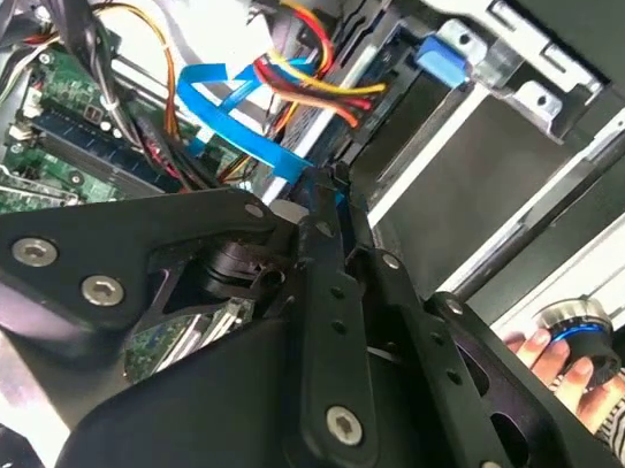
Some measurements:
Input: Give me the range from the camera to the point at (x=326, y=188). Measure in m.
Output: Its depth is about 0.141m.
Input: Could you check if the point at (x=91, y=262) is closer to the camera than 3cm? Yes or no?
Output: no
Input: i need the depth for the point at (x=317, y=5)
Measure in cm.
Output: That's 28.1cm.
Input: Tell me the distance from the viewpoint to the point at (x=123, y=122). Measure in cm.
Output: Around 24.1cm.
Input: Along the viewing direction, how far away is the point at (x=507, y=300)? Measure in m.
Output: I'd estimate 0.184m.
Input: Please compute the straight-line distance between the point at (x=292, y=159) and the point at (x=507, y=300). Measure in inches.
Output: ~4.0in
